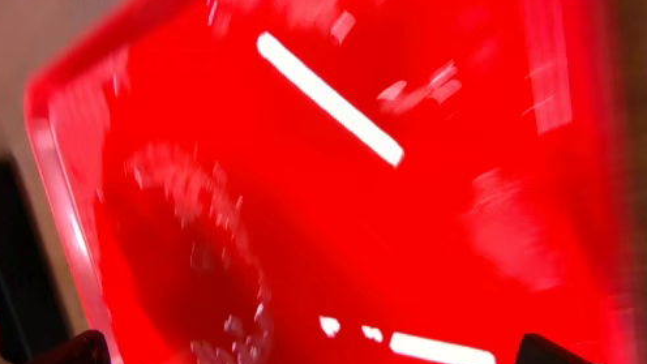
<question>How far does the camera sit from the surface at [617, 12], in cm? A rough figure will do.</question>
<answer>Around 12 cm.</answer>
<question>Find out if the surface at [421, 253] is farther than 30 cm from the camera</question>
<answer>No.</answer>
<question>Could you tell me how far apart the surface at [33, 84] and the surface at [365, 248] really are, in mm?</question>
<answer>306 mm or so.</answer>
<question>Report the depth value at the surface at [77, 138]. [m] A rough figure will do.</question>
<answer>It's 0.33 m away.</answer>
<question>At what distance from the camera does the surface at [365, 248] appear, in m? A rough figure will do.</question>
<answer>Roughly 0.18 m from the viewpoint.</answer>
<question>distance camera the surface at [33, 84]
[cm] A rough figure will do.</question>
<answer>I'd estimate 33 cm.</answer>
